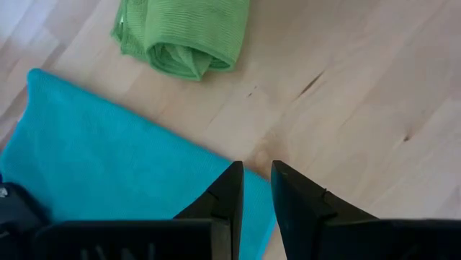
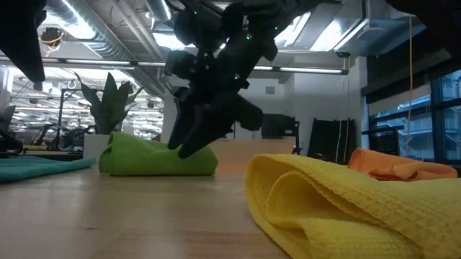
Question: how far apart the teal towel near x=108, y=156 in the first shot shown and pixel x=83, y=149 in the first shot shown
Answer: about 3.1 centimeters

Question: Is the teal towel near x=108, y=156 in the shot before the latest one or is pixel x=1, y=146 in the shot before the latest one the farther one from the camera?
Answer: pixel x=1, y=146 in the shot before the latest one

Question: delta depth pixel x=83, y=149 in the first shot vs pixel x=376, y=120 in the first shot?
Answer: about 5.1 centimeters

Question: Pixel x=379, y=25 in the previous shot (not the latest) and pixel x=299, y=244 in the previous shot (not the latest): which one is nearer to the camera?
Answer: pixel x=299, y=244 in the previous shot (not the latest)

